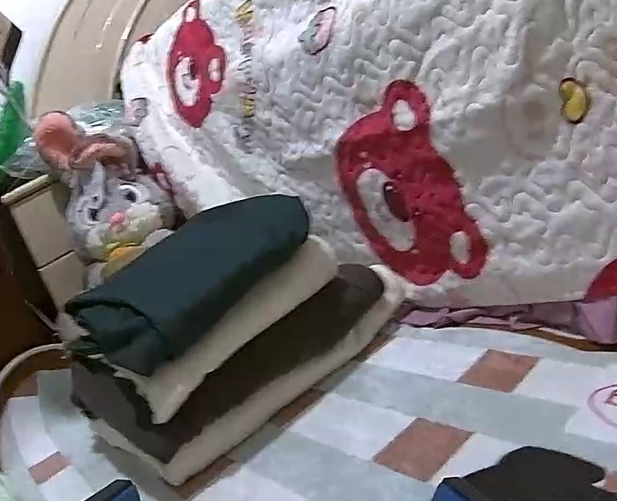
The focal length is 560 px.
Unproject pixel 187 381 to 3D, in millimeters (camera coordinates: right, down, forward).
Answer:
(-111, 118, 500)

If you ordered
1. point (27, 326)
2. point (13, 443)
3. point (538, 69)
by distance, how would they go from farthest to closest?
point (27, 326), point (13, 443), point (538, 69)

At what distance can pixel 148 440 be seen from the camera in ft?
1.629

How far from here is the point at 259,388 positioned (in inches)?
22.36

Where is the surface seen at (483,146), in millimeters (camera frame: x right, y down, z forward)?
(175, -110, 549)

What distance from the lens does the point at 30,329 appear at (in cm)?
83.2

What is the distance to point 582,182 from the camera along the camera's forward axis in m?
0.479

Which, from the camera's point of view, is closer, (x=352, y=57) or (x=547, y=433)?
(x=547, y=433)

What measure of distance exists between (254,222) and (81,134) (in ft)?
1.903

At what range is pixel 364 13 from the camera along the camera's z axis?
1.990 ft

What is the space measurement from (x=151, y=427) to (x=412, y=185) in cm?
39.0

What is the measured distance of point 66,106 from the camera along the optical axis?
1.296 m

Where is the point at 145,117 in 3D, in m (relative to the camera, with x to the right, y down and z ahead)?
(-0.315, -0.272, 1.066)

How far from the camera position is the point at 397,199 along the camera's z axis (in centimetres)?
67.5

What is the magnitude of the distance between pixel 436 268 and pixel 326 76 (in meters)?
0.273

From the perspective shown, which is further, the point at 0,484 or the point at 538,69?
the point at 0,484

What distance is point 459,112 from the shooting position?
1.804 ft

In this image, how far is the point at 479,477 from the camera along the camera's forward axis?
1.309 ft

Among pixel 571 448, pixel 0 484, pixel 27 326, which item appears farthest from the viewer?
pixel 27 326

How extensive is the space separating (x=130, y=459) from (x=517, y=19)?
2.059 ft

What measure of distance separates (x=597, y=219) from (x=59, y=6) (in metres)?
1.365

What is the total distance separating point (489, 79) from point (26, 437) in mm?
769

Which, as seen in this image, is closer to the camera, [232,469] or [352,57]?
[232,469]
